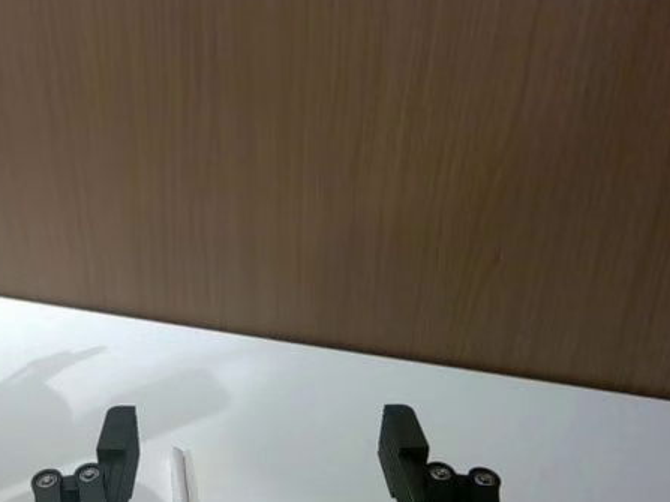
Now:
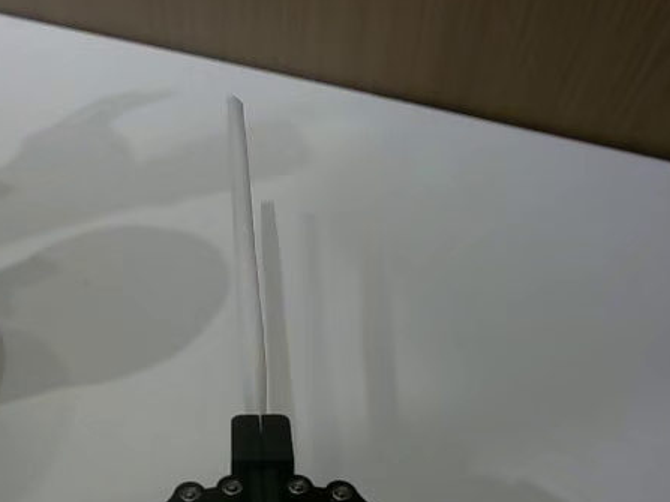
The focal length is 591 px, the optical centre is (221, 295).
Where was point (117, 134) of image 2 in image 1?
[53, 391]
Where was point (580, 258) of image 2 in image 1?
[456, 465]
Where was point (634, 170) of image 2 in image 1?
[482, 385]
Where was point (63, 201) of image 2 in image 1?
[8, 461]
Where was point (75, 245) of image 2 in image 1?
out of view
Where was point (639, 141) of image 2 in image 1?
[480, 361]
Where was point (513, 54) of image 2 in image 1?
[373, 304]
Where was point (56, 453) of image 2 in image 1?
out of view
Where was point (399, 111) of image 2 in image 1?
[293, 351]
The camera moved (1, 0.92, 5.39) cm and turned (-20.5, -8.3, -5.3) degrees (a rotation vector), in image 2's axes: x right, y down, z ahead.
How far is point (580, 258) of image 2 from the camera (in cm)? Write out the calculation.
In image 1: (456, 465)
Lens distortion: small
With the camera's turn undone = (456, 465) rotated by (20.5, 8.3, 5.3) degrees = (541, 278)
Shift in x = 541 − 580 = -39 px
Pixels from centre = 541 − 221 = 320 px
Depth = (focal length × move right − pixels from centre × move ahead) / shift = (591 × 1 − 320 × 5.39) / (-39) = (591 − 1724.8) / (-39) = -1133.8 / (-39) = 29.1 cm
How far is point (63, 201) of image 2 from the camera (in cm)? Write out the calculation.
In image 1: (8, 461)
Lens distortion: small
With the camera's turn undone = (8, 461) rotated by (20.5, 8.3, 5.3) degrees = (102, 228)
Shift in x = 102 − 63 = 39 px
Pixels from centre = 102 − 221 = -119 px
Depth = (focal length × move right − pixels from centre × move ahead) / shift = (591 × 1 − (-119) × 5.39) / 39 = (591 − (-641.41)) / 39 = 1232.41 / 39 = 31.6 cm
